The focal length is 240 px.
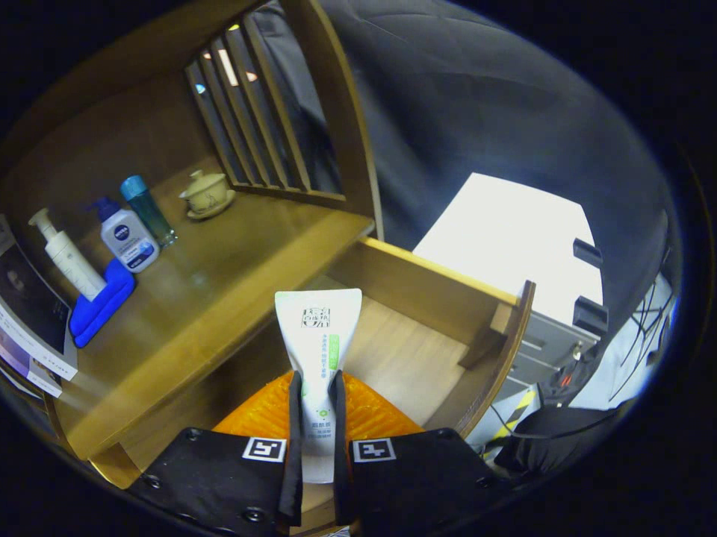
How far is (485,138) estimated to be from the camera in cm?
59.5

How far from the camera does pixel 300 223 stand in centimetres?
26.6

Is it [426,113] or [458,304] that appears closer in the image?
[458,304]

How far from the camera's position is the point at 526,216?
0.463 m

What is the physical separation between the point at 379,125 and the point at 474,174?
0.437 meters

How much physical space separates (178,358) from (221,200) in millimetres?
288

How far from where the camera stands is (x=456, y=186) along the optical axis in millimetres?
825

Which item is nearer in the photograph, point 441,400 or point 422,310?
point 441,400

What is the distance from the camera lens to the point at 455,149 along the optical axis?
2.349 feet

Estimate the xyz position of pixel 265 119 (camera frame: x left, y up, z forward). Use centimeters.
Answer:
(10.6, 21.7, 23.5)

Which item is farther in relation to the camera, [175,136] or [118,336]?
[175,136]

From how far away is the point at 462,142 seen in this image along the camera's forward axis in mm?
670

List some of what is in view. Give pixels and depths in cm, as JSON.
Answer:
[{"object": "open drawer", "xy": [438, 351], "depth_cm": 24.7}, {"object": "tabletop", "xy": [199, 298], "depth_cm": 19.0}, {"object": "white tube", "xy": [318, 351], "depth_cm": 12.8}]

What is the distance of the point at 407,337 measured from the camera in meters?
0.265

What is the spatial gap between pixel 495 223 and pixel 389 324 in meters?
0.361

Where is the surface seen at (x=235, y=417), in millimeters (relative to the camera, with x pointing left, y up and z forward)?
(48, -71, 74)

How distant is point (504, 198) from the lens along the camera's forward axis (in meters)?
0.537
